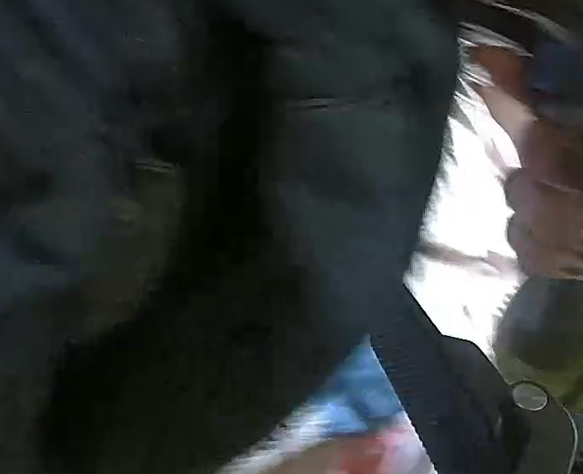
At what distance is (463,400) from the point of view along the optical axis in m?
0.085

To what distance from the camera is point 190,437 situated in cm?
10.2

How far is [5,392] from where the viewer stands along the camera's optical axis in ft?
0.272

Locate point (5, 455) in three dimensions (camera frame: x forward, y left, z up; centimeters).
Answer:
(8.7, 5.3, -4.6)

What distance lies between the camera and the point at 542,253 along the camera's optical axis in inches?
7.35

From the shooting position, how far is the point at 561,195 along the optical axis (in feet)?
0.562

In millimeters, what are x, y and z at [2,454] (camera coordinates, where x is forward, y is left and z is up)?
(87, 53, -46)

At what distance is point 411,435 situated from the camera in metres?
0.275

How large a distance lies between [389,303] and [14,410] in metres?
0.074

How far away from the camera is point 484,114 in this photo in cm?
66.6

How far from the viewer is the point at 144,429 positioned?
3.99 inches

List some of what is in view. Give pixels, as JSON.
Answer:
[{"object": "dark blue pants", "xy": [177, 129]}]
